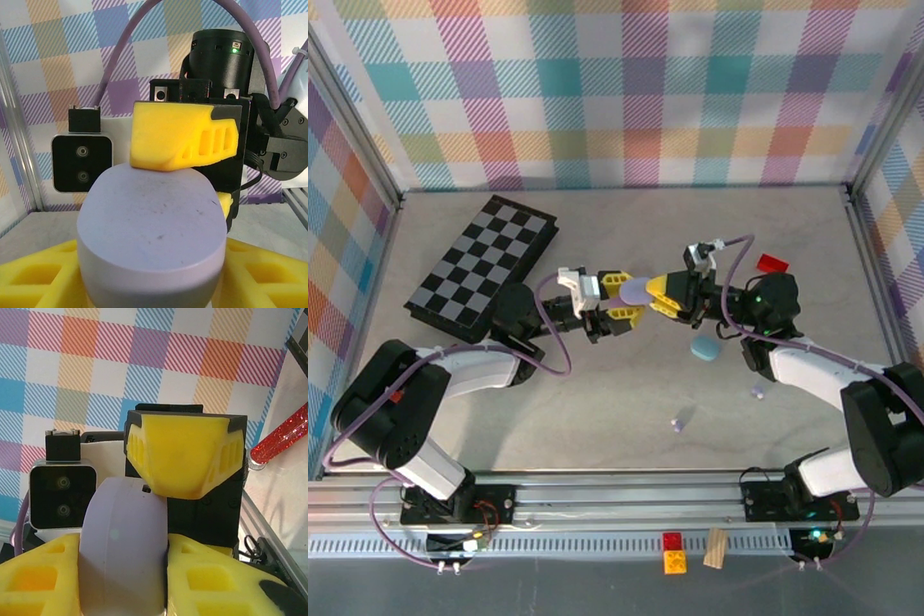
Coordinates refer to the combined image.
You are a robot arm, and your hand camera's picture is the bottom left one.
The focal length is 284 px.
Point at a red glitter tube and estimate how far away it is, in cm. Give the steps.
Position in the image: (286, 432)
Opposite edges: (281, 424), (294, 442)
Apparent size = sqrt((294 - 281)^2 + (442 - 424)^2) = 22 px
Physical size: about 3.8 cm
Distance from the camera = focal length * physical size / apparent size = 284 * 3.8 / 22 = 49.1 cm
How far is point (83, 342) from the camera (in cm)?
69.9
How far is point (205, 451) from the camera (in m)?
0.09
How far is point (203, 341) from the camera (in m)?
0.67
